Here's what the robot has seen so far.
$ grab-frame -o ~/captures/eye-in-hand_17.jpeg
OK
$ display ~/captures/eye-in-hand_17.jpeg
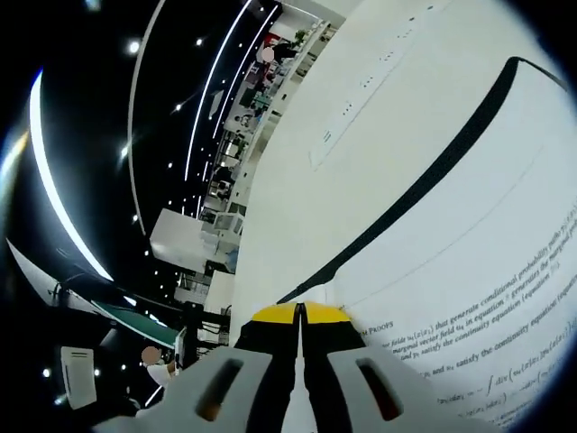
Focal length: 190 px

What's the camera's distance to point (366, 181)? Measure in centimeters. The camera is 12.9 cm from point (366, 181).
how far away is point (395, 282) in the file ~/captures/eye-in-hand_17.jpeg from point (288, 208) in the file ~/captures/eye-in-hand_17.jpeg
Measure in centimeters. Straight line: 20.6 cm.
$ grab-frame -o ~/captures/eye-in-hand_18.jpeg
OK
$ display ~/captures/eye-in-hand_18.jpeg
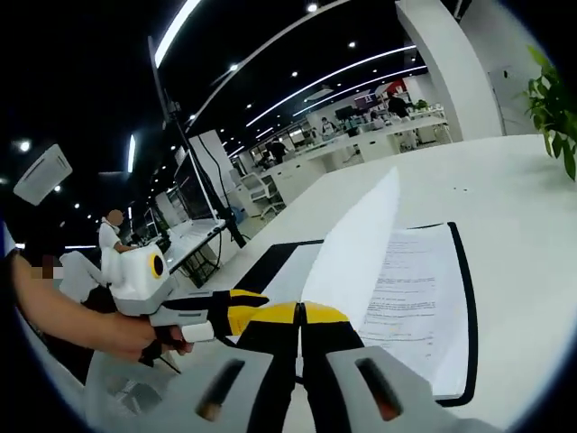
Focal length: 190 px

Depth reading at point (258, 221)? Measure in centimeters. About 341.4 cm.
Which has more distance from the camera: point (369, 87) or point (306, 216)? Probably point (369, 87).
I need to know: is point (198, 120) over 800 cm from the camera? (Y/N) N
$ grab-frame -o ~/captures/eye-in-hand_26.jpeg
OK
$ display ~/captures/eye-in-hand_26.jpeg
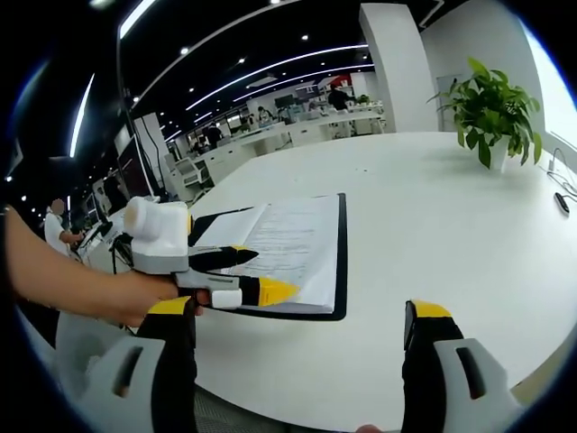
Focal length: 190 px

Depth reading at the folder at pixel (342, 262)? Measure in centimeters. Around 27.7 cm.
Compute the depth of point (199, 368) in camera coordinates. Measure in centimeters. 17.3 cm.
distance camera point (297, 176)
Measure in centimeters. It's about 65.7 cm away.
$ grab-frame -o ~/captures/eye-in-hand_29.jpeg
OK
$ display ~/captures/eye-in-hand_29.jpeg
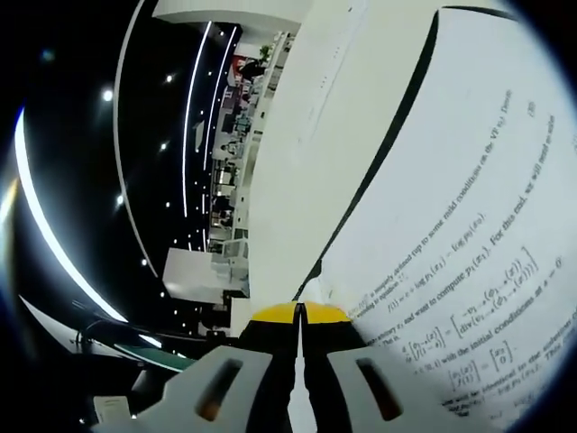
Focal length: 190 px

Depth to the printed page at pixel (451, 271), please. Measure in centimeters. The printed page at pixel (451, 271) sits about 4.3 cm away.
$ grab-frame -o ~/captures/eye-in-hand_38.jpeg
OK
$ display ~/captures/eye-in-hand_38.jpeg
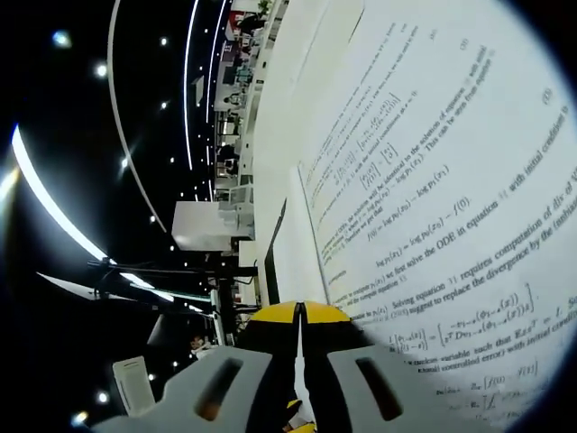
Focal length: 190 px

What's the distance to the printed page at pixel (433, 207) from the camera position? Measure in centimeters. Somewhere near 4.8 cm.
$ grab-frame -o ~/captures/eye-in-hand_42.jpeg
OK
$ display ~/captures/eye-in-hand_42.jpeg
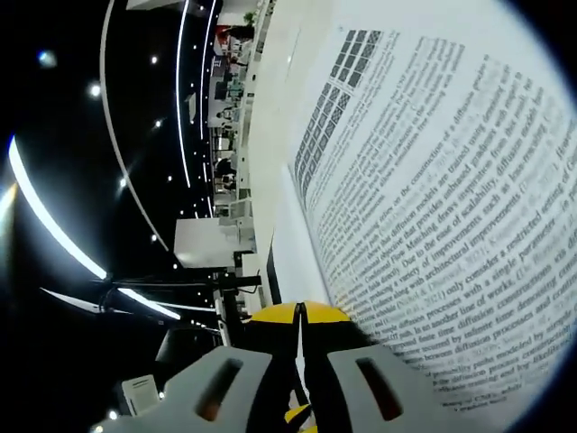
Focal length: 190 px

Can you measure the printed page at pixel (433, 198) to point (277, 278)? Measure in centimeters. Straight line: 28.3 cm.
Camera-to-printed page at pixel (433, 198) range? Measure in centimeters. 4.5 cm or so.
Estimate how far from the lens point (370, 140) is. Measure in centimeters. 6.9 cm or so.
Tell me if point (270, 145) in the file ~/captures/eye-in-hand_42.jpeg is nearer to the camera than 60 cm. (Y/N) Y
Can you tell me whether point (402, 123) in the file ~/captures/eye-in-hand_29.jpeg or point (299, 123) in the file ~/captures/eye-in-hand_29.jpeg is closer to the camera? Point (402, 123) in the file ~/captures/eye-in-hand_29.jpeg is in front.
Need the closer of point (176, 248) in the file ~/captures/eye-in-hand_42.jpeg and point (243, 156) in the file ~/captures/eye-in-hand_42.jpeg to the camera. Point (243, 156) in the file ~/captures/eye-in-hand_42.jpeg is closest.
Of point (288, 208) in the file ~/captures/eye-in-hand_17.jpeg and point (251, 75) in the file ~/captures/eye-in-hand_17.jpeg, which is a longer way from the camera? Point (251, 75) in the file ~/captures/eye-in-hand_17.jpeg, by depth.
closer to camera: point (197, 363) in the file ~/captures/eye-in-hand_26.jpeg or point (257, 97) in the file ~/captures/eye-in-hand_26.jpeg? Point (197, 363) in the file ~/captures/eye-in-hand_26.jpeg sits closer.
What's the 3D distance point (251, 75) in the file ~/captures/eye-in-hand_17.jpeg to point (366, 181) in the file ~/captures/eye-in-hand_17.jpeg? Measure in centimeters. They're about 507.0 cm apart.
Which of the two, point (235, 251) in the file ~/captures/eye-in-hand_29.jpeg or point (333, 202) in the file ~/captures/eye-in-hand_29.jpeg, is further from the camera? Point (235, 251) in the file ~/captures/eye-in-hand_29.jpeg sits farther back.
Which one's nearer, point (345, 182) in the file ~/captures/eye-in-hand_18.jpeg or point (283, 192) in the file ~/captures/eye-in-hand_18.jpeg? Point (345, 182) in the file ~/captures/eye-in-hand_18.jpeg, it seems.
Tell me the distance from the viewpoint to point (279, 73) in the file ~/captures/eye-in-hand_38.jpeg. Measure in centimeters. Roughly 34.2 cm from the viewpoint.
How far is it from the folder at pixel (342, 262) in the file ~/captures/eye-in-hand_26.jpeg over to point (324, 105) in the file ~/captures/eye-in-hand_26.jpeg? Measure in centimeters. It's about 489.5 cm.
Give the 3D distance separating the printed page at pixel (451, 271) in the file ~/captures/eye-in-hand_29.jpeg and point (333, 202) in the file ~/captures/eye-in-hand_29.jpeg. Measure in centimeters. Approximately 10.4 cm.
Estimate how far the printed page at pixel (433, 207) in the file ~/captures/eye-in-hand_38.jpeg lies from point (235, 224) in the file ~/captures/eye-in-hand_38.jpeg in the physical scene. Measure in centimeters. 431.2 cm or so.
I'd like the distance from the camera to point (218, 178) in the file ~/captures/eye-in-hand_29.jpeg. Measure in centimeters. That's 554.6 cm.
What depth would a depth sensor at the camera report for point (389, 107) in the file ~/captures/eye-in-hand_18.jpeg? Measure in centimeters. Roughly 337.9 cm.
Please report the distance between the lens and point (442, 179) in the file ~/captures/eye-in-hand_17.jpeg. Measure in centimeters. About 6.4 cm.
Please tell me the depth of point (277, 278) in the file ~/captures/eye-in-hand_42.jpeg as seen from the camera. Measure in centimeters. Somewhere near 30.0 cm.
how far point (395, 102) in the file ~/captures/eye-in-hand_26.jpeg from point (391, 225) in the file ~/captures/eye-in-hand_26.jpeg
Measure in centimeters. Just about 263.5 cm.
